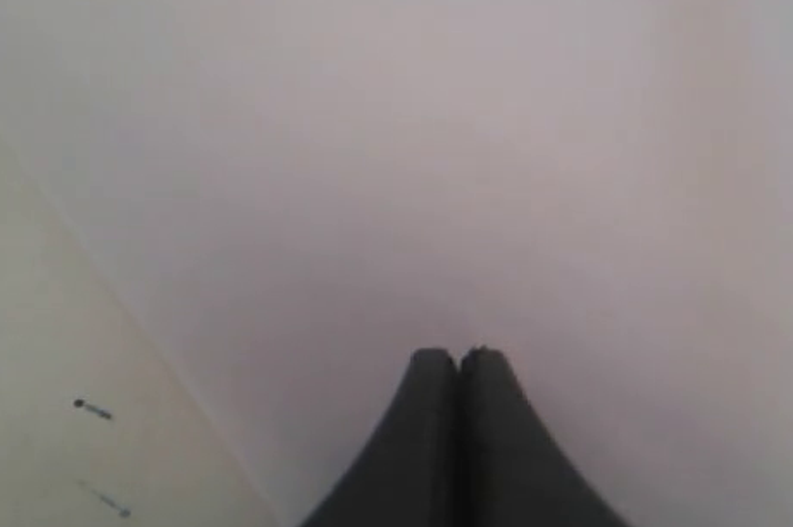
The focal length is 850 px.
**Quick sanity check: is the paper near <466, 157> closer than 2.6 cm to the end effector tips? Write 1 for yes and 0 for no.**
0

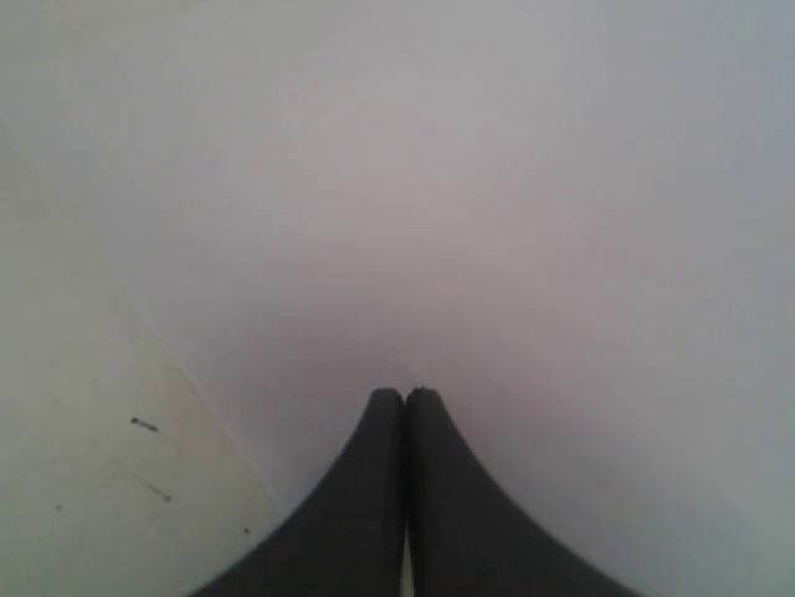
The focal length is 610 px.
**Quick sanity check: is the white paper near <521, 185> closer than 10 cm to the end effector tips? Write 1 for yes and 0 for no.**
1

